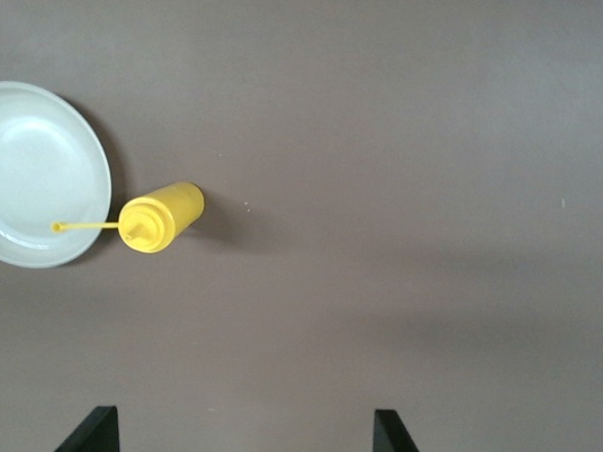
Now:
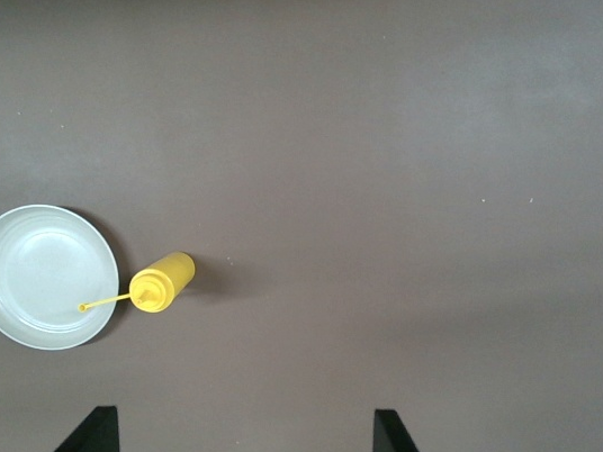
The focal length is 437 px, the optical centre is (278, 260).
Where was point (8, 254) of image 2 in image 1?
out of view
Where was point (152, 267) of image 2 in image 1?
[153, 195]
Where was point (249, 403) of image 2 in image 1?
[233, 371]
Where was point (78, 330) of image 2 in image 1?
[52, 248]
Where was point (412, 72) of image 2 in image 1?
[530, 21]
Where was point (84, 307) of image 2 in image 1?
[60, 227]
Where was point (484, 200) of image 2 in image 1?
[566, 204]
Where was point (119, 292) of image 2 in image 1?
[107, 218]
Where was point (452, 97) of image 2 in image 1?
[570, 66]
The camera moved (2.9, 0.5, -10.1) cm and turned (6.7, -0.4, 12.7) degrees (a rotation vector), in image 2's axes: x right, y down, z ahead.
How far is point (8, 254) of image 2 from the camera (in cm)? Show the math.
In image 1: out of view, so can't triangulate
Estimated depth ≈ 59.0 cm
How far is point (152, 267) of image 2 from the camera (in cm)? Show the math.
In image 1: (153, 195)
Lens distortion: small
Without the rotation = (153, 195) rotated by (-6.7, 0.4, -12.7) degrees = (152, 275)
Disparity in y = 275 − 267 = 8 px, too small to triangulate
Estimated depth ≈ 47.7 cm
